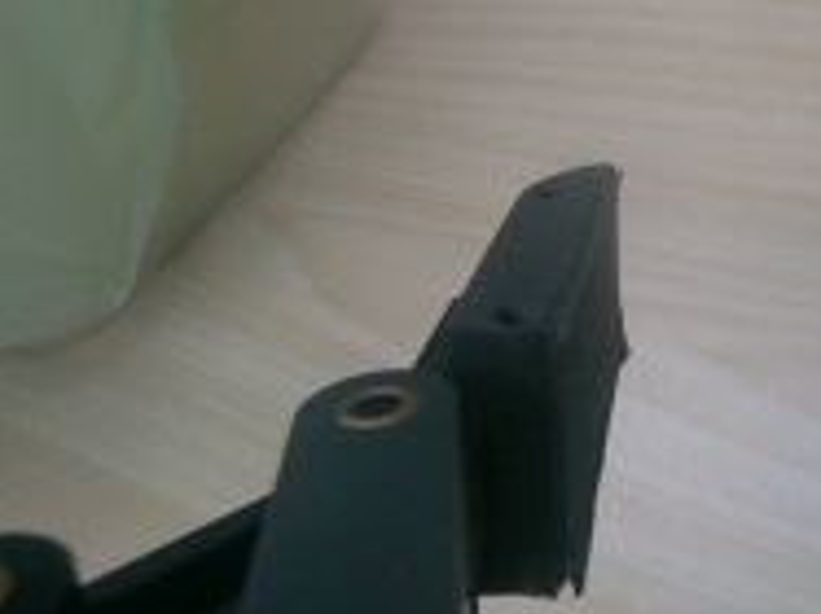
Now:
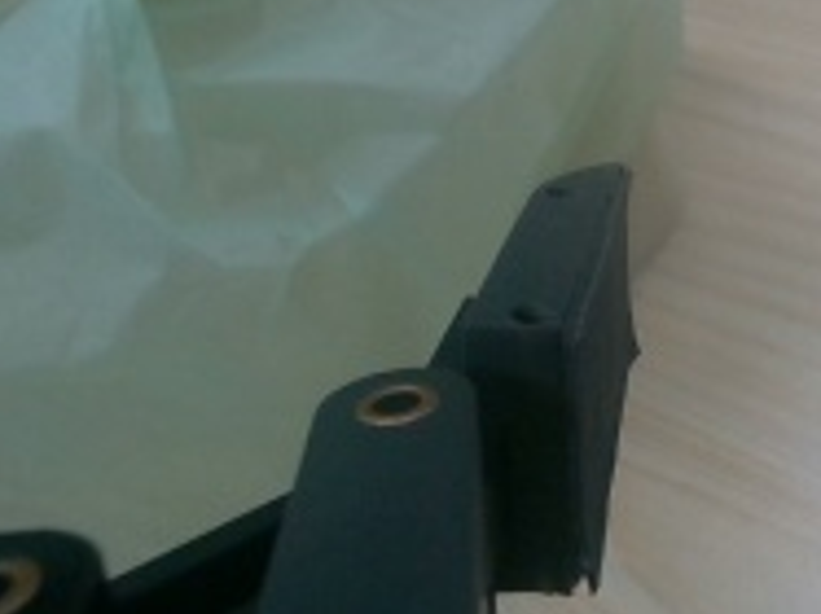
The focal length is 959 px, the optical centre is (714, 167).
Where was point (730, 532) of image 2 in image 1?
[400, 248]
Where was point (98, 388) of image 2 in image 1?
out of view
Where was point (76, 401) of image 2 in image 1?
out of view
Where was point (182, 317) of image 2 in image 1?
out of view
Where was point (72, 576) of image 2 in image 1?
on the gripper
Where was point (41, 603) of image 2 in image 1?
on the gripper
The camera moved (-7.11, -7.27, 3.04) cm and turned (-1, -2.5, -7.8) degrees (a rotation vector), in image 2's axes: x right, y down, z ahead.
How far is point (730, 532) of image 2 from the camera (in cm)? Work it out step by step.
Match in image 1: (400, 248)
Lens distortion: small
Corrected for the turn = (400, 248) rotated by (1, 2.5, 7.8) degrees = (439, 190)
Shift in y = 190 - 532 = -342 px
Pixels from centre = 190 - 167 = 23 px
Depth = (focal length * move down - pixels from centre * move ahead) / shift = (959 * (-7.27) - 23 * 3.04) / (-342) = (-6971.93 - 69.92) / (-342) = -7041.85 / (-342) = 20.6 cm
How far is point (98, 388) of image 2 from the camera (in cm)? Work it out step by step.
Match in image 1: out of view, so can't triangulate
Depth by eye ~ 12.4 cm
